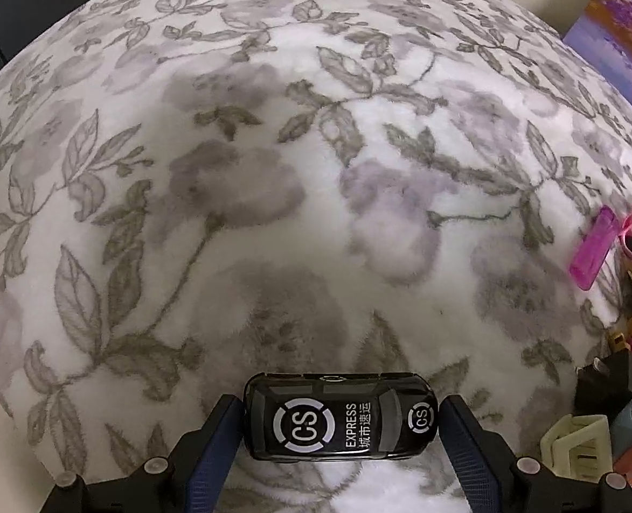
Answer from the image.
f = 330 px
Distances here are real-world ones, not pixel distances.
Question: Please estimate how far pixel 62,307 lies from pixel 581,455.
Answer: approximately 9.9 inches

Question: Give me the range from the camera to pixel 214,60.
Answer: approximately 7.3 inches

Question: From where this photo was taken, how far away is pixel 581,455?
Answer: approximately 3.6 inches

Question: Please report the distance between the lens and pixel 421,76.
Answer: approximately 7.5 inches

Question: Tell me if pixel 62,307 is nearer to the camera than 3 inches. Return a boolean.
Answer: false

